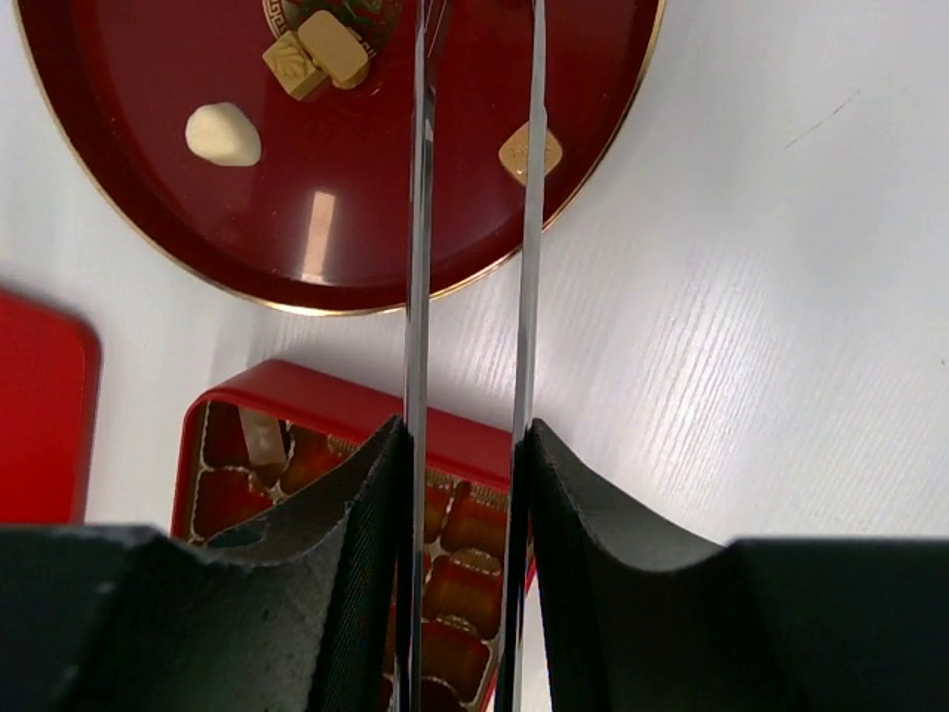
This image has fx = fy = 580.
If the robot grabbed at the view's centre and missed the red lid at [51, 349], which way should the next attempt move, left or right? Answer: left
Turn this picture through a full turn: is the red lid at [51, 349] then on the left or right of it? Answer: left
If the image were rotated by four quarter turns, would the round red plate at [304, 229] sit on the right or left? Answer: left
